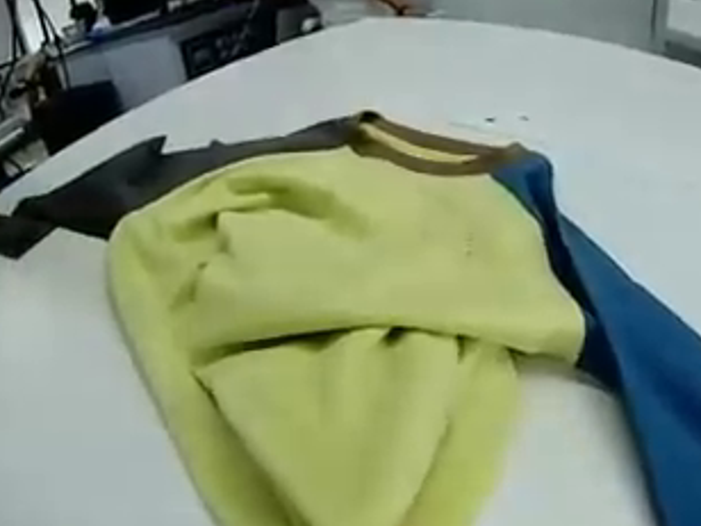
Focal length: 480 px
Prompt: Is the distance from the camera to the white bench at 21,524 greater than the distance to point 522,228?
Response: no

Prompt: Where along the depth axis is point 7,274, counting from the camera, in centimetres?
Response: 30.7 centimetres

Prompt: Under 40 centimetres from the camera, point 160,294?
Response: yes

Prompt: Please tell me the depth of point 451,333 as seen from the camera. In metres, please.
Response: 0.177 metres

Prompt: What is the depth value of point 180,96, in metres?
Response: 0.617 metres

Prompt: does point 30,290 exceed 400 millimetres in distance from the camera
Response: no

